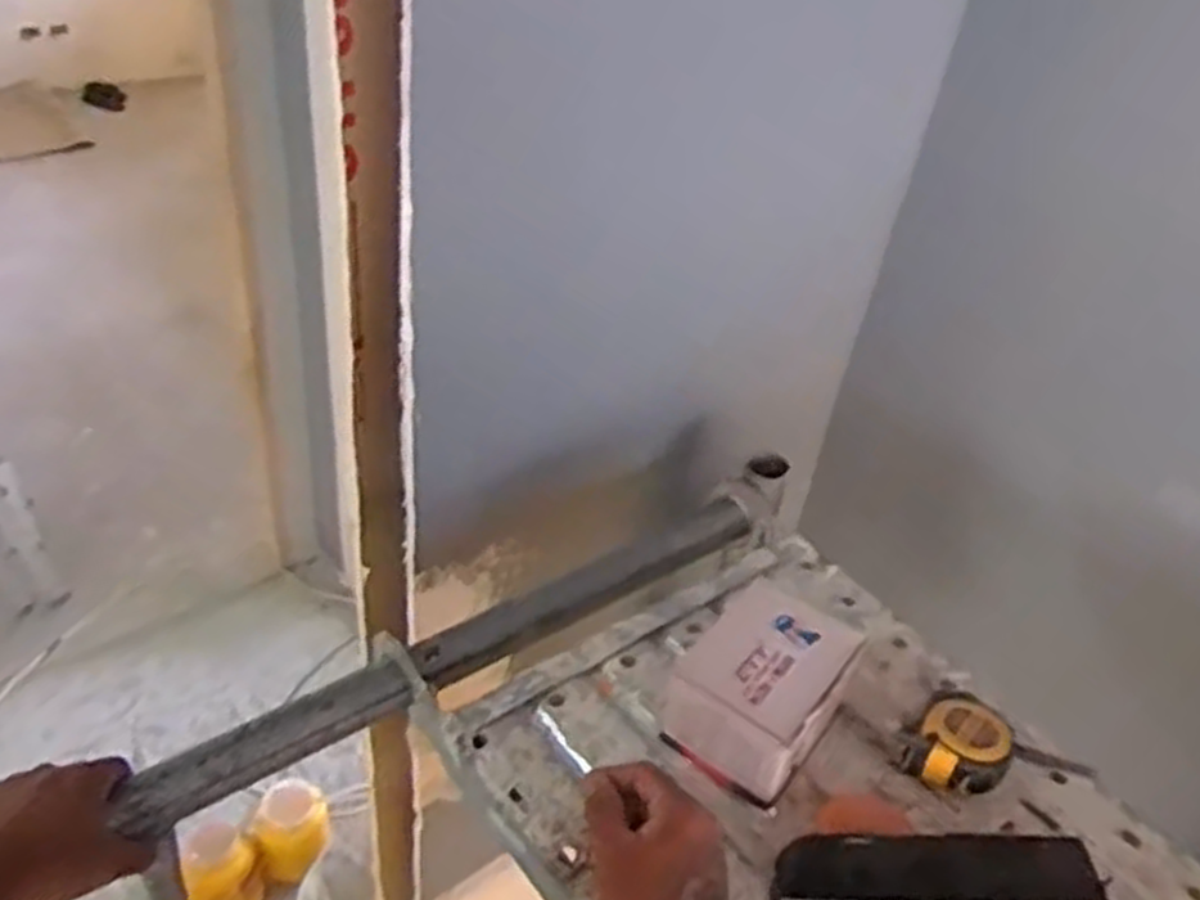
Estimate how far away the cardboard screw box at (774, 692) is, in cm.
74.9
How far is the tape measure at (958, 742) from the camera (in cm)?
75.5
